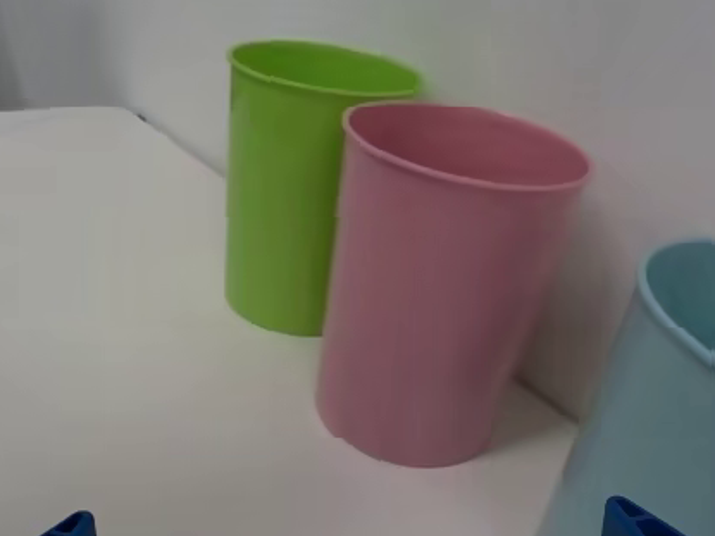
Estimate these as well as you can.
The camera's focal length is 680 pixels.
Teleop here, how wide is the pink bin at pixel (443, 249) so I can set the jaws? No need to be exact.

Approx. 14 centimeters

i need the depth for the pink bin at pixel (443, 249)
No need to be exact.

Approx. 40 centimeters

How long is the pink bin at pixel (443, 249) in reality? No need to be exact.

Approx. 26 centimeters

